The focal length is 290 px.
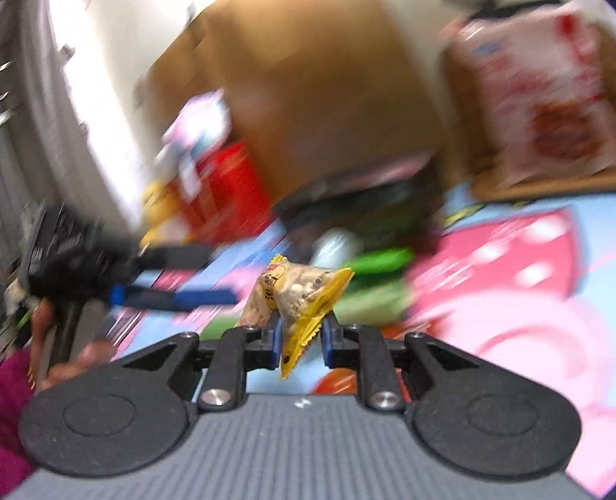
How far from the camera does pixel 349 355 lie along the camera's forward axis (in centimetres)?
9.3

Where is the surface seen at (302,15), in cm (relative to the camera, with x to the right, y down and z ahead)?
(0.1, -38.9, 36.4)

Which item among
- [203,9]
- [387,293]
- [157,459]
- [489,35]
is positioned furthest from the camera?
[203,9]

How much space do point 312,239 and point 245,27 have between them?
1.448 ft

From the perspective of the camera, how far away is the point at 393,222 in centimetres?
26.8

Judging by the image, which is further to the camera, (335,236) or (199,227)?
(199,227)

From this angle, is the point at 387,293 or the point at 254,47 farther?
the point at 254,47

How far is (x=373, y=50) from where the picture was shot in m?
0.34

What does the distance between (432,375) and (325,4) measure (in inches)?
19.70

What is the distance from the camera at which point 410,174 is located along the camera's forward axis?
0.24 m

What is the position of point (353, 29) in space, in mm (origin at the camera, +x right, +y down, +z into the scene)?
(78, -331, 338)

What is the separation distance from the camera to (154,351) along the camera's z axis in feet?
0.25

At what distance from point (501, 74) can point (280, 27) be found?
0.37m

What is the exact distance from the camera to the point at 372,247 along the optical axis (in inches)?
11.65

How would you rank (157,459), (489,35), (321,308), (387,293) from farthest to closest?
1. (489,35)
2. (387,293)
3. (321,308)
4. (157,459)

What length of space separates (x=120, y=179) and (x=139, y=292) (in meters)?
0.80

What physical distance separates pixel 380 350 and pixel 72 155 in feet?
4.10

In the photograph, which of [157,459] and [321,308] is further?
[321,308]

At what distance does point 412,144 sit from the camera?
42.8 centimetres

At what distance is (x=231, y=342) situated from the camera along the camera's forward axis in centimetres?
8.5

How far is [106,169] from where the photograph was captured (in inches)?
30.04

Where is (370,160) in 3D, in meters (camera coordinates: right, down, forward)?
(0.121, -0.154, 0.481)

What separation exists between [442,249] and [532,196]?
13.8 centimetres
